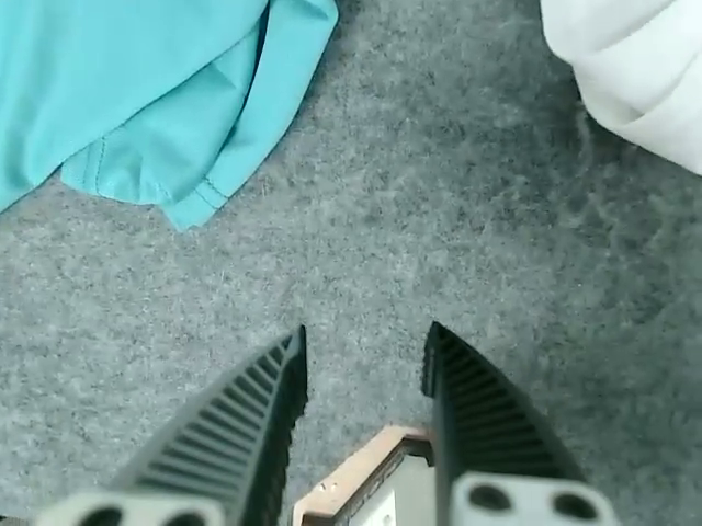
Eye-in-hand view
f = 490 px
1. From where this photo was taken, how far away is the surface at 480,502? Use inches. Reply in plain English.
The surface at 480,502 sits 2.9 inches from the camera.
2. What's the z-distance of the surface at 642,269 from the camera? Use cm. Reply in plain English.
The surface at 642,269 sits 20.6 centimetres from the camera.
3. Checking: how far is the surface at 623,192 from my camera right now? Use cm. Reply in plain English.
The surface at 623,192 has a depth from the camera of 19.9 centimetres.
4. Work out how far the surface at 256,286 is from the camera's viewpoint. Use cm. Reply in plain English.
The camera is separated from the surface at 256,286 by 21.8 centimetres.
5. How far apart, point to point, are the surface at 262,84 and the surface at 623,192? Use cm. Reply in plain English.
Between the surface at 262,84 and the surface at 623,192, the distance is 14.6 centimetres.
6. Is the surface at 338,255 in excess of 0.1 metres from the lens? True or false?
True.
